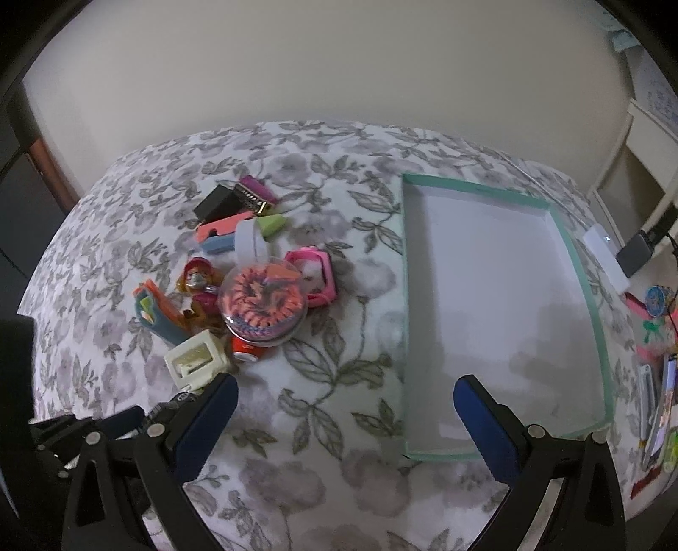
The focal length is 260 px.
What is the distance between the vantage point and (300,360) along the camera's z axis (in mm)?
211

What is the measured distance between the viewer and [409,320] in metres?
0.221

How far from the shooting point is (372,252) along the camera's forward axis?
10.31 inches

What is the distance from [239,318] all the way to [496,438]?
179 millimetres

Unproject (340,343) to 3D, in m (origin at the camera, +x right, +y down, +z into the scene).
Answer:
(-0.002, 0.038, 0.217)

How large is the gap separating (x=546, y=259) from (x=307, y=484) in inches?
13.86

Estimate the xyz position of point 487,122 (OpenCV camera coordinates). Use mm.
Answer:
(275, -336, 356)

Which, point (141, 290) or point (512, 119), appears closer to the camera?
point (141, 290)

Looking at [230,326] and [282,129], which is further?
[282,129]

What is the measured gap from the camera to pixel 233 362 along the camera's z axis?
21.0 cm

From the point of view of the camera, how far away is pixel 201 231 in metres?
0.263

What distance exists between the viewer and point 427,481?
0.157m

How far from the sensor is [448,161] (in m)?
0.348

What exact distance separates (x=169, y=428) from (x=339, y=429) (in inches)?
5.62

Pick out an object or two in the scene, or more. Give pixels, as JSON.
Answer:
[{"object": "teal-rimmed tray", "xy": [593, 322]}]

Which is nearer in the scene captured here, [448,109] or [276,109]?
[448,109]

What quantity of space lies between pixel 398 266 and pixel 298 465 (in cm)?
20.1

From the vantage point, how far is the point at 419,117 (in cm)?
39.4
